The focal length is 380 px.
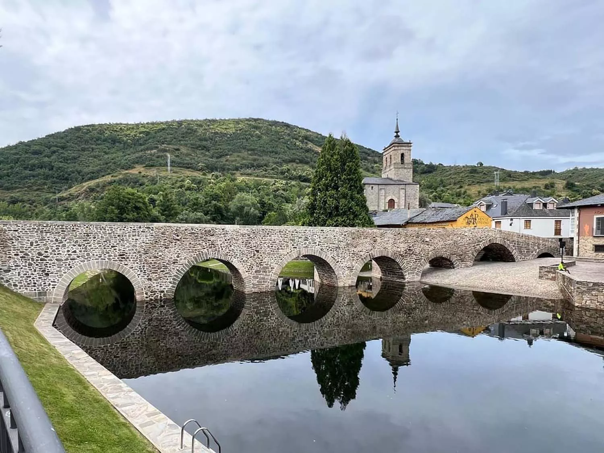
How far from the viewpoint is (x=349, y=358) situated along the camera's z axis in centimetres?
1191

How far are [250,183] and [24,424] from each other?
2681 inches

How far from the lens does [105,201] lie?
3581cm

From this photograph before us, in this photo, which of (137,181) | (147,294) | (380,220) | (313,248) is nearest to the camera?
(147,294)

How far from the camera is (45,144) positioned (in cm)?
7250

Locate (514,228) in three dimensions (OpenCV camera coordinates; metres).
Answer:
(21.44, 0.16, 37.94)

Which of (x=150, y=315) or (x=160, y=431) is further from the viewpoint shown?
(x=150, y=315)

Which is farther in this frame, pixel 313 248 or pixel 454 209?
pixel 454 209

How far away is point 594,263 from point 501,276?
7.23 meters

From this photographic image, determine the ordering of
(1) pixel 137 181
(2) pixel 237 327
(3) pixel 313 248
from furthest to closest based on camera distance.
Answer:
1. (1) pixel 137 181
2. (3) pixel 313 248
3. (2) pixel 237 327

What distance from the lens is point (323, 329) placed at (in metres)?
15.3

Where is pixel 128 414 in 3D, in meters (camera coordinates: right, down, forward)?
(-2.98, 3.23, 6.45)

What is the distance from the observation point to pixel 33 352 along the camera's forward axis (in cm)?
837

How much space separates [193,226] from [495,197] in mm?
37809

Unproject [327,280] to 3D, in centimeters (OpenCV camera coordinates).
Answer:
(169, 359, 2478)

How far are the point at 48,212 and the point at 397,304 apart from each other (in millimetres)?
42961

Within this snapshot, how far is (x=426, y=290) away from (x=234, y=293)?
11688 millimetres

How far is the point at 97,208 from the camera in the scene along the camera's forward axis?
36469 millimetres

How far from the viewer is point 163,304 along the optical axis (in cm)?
1820

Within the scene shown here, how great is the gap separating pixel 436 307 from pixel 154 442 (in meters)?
15.9

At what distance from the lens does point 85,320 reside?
53.1 ft

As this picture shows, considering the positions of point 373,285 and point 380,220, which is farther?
point 380,220

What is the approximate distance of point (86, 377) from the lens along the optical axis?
26.4ft
